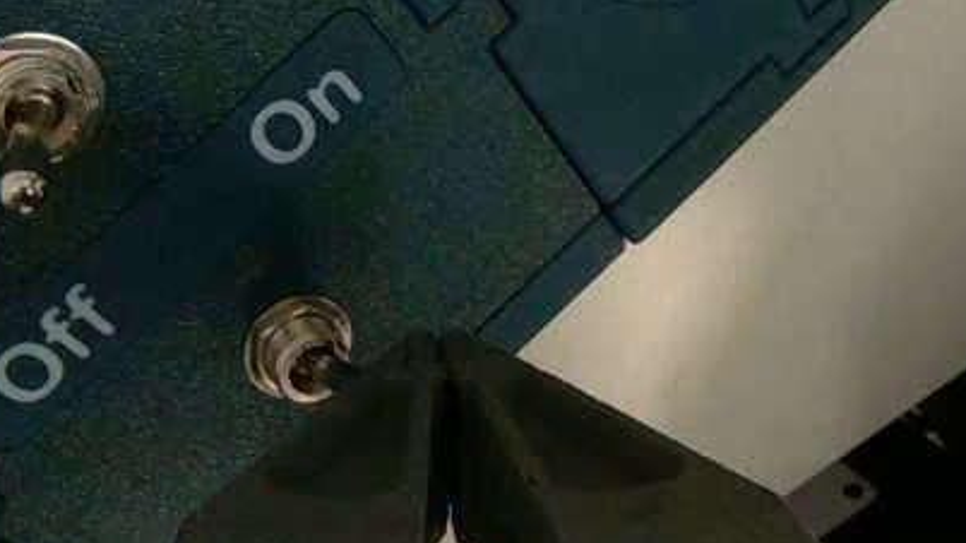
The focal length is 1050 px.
The bottom switch @ (x=301, y=349) has a width of 0.016 meters.
